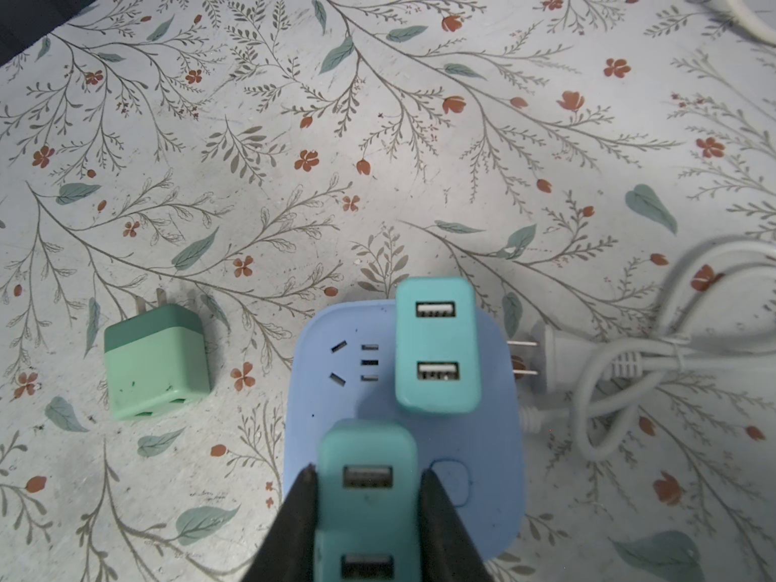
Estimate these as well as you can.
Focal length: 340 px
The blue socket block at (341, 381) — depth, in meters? The blue socket block at (341, 381) has a depth from the camera of 0.149 m.
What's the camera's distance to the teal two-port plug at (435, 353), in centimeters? The camera sees the teal two-port plug at (435, 353) at a depth of 10.3 cm.
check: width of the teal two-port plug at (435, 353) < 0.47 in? No
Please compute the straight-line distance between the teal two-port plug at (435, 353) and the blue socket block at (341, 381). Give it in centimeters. The distance from the teal two-port plug at (435, 353) to the blue socket block at (341, 381) is 5.9 cm.
